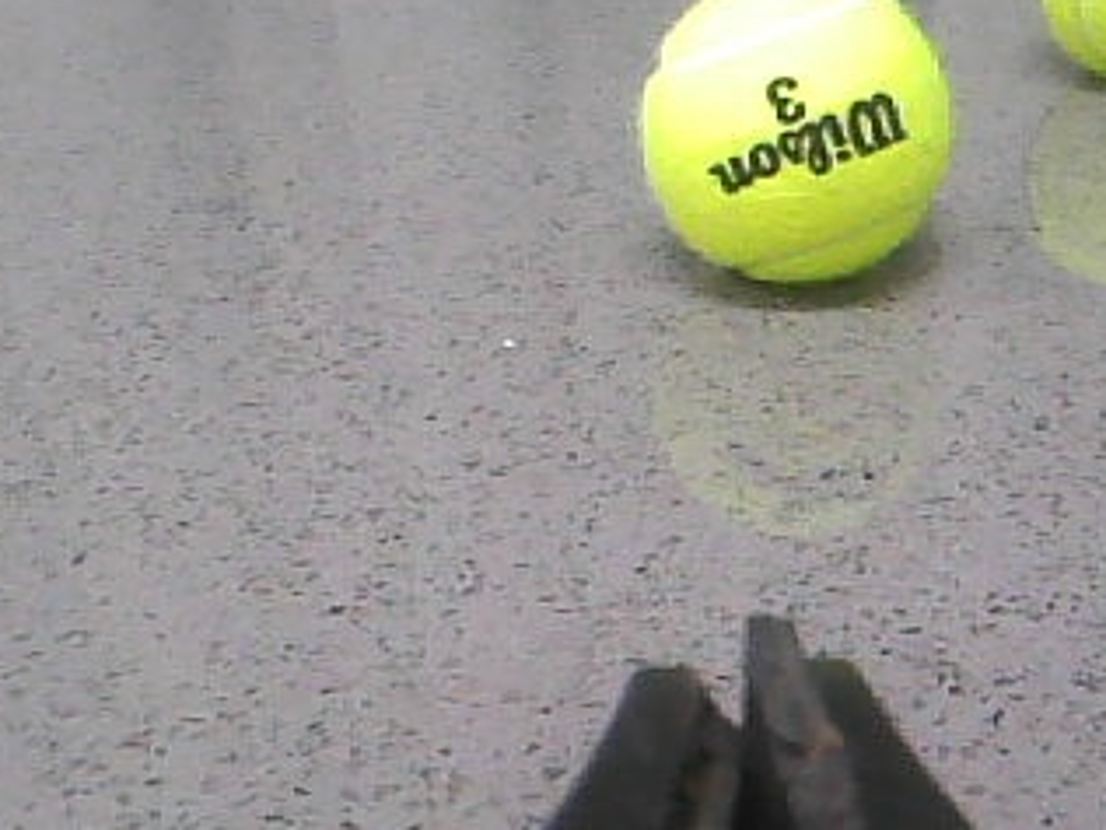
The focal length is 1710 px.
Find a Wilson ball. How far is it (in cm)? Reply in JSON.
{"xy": [796, 117], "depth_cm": 35.8}
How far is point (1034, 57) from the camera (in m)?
0.566
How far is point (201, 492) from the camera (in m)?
0.315
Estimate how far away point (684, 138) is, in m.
0.367
